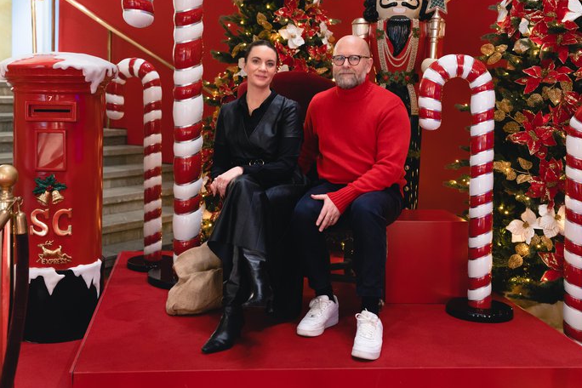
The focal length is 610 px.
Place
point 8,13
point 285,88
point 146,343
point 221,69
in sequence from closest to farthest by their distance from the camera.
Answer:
point 146,343
point 285,88
point 221,69
point 8,13

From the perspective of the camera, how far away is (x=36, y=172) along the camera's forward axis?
2978 mm

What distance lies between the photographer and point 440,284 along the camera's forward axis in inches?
123

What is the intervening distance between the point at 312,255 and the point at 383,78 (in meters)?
1.66

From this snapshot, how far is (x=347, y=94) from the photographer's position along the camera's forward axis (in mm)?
3004

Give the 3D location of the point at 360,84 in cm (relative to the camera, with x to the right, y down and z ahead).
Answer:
(34, -53, 297)

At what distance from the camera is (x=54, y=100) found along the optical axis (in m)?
2.95

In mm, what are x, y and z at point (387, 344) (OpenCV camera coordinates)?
(408, 634, 2564)

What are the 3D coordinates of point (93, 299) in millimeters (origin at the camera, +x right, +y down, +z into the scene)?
(-1035, 554, 3210)

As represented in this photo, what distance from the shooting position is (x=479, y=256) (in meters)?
2.99

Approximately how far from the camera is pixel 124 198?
5264 millimetres

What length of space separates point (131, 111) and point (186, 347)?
15.3 ft

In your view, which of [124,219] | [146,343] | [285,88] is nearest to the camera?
[146,343]

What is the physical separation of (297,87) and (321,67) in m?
1.04

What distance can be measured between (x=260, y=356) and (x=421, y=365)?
2.04 feet

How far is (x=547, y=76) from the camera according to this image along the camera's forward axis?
314 centimetres

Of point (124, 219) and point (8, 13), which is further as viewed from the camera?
point (8, 13)

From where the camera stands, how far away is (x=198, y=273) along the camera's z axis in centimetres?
292

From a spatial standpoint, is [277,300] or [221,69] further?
[221,69]

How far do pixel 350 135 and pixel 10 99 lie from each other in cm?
403

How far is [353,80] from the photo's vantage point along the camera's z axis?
2.94 meters

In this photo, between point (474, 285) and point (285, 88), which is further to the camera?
point (285, 88)

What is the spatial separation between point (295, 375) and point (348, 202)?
2.79 feet
